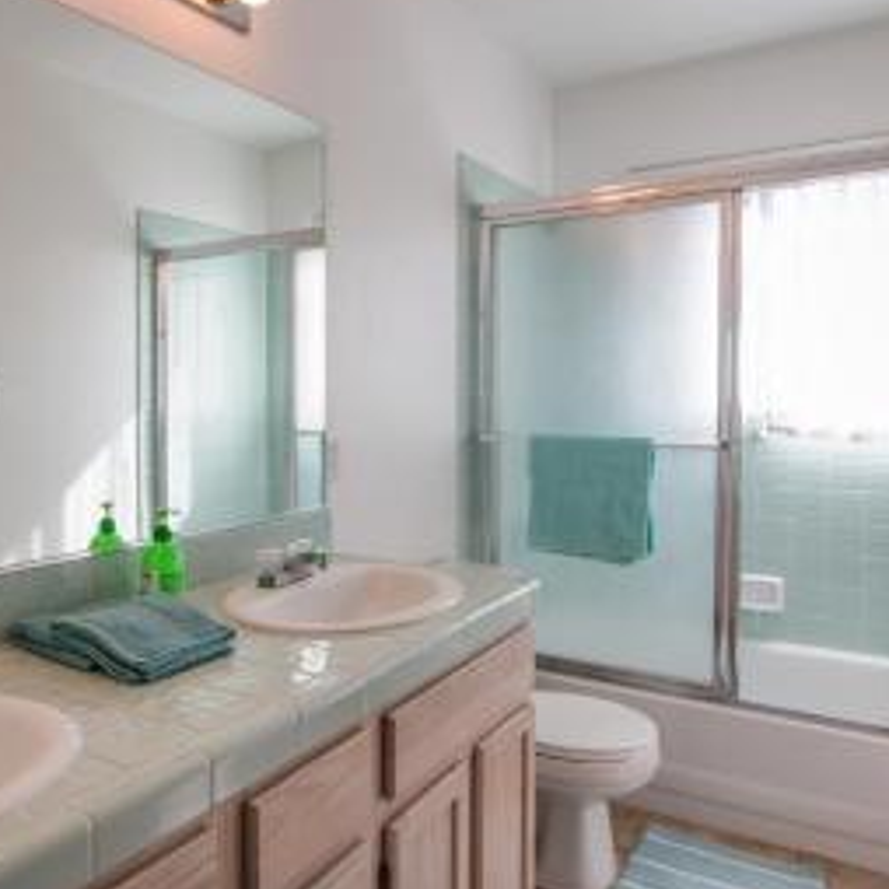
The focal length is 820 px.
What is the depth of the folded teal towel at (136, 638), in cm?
118.8
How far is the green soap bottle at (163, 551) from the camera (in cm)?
152.5
